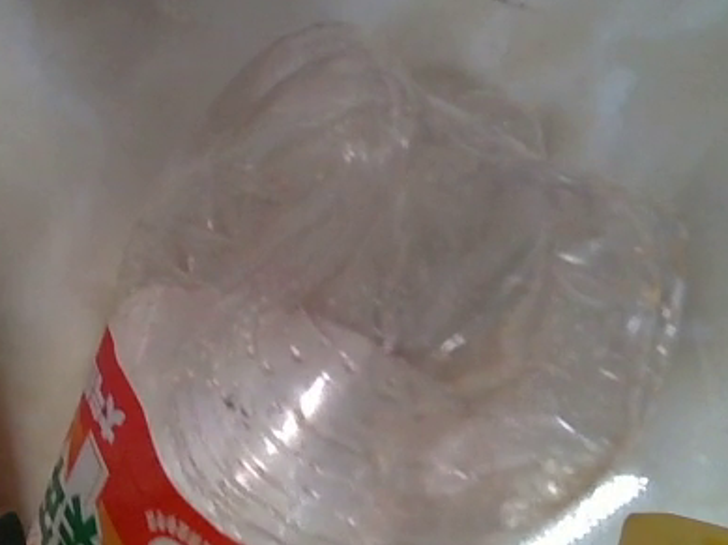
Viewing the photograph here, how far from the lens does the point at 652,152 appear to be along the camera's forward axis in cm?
11.1

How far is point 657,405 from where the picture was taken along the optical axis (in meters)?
0.119

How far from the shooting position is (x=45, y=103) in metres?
0.130

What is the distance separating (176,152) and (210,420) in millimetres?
63

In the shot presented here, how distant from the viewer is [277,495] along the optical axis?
75 millimetres

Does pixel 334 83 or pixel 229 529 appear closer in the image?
pixel 229 529

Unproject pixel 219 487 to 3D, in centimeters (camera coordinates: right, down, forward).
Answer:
(-1.5, 2.2, 7.5)

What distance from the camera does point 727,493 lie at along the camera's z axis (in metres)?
0.120

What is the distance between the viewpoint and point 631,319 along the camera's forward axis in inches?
4.47

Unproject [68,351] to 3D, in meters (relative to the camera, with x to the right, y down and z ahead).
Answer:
(-0.058, 0.015, 0.140)

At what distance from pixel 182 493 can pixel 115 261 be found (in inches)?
2.71

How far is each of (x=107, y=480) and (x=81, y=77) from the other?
76 millimetres

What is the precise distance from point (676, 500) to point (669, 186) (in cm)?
5.1

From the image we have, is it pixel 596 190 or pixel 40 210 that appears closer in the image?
pixel 596 190

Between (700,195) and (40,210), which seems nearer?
(700,195)

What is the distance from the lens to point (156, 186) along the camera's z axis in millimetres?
129

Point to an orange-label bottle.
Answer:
(335, 454)

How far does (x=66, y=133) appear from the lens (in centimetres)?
13.0
